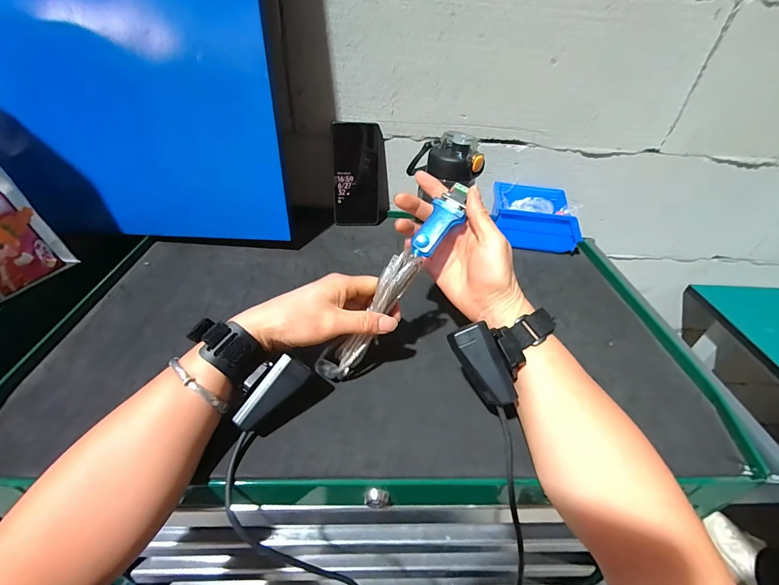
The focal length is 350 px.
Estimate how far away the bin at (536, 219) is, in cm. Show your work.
Opposite edges: (491, 217), (577, 217)
True span ≈ 14.1 cm
Span in pixels = 577 - 491 = 86 px
Depth = focal length * true span / span in pixels = 350 * 14.1 / 86 = 57.4 cm
